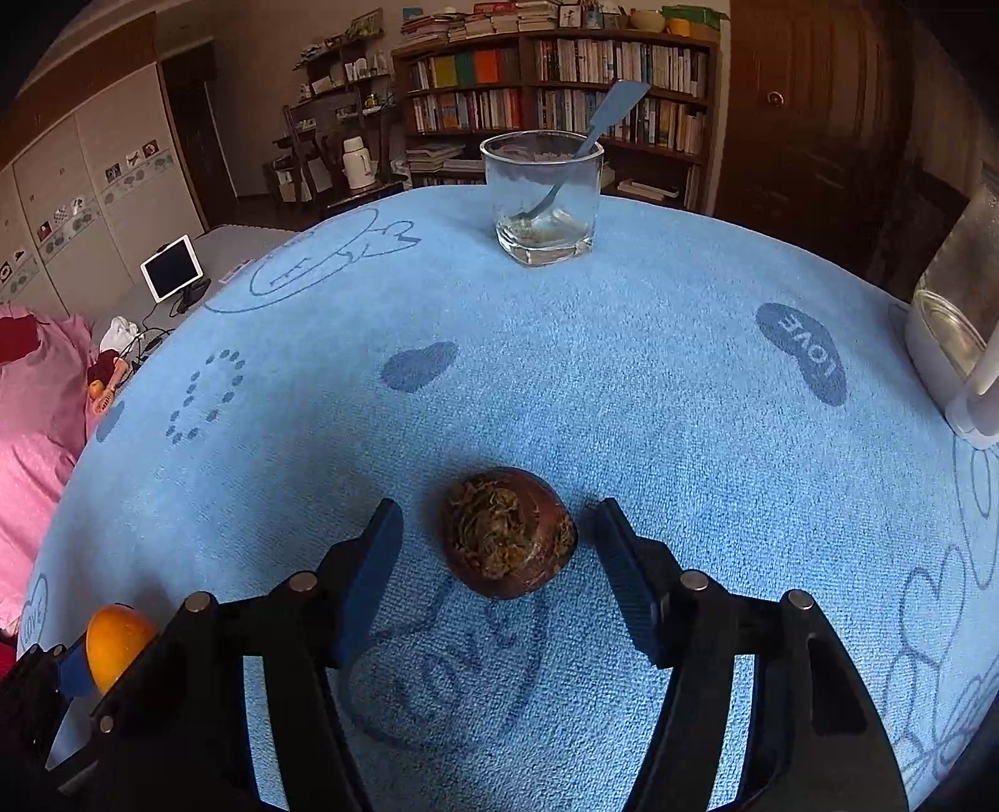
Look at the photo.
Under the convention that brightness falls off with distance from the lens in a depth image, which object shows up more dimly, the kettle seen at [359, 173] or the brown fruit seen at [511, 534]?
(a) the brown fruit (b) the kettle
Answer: b
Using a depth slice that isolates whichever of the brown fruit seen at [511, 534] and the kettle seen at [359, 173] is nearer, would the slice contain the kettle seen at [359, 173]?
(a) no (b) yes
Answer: a
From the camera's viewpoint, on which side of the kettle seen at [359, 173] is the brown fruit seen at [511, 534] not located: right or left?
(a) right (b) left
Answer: b
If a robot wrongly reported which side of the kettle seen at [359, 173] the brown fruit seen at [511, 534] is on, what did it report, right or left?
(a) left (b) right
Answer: a
